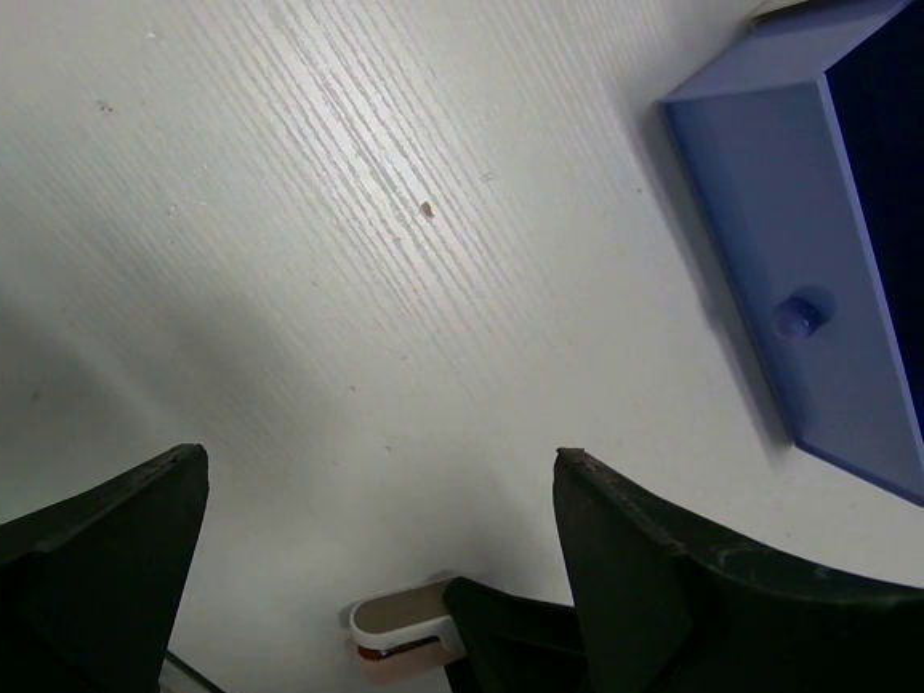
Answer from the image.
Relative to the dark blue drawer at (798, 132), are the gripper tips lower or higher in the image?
lower

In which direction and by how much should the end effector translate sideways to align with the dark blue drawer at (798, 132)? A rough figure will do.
right: 147 mm

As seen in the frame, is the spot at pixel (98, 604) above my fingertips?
no

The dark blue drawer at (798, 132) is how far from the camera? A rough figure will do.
222 mm

